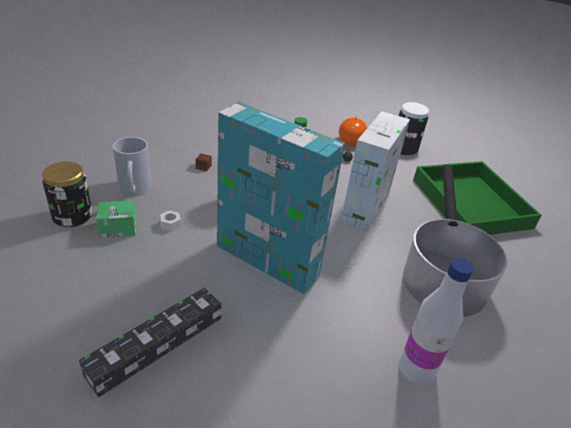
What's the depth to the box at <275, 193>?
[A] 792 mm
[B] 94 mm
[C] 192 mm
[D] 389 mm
A
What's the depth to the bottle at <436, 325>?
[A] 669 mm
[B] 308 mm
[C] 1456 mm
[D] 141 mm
A
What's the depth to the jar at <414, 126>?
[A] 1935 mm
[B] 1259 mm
B
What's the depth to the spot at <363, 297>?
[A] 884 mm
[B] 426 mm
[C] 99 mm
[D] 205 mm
A
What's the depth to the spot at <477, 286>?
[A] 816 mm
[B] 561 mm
A
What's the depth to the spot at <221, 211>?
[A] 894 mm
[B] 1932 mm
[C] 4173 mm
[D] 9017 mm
A
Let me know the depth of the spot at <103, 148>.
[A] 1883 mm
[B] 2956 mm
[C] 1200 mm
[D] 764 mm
C
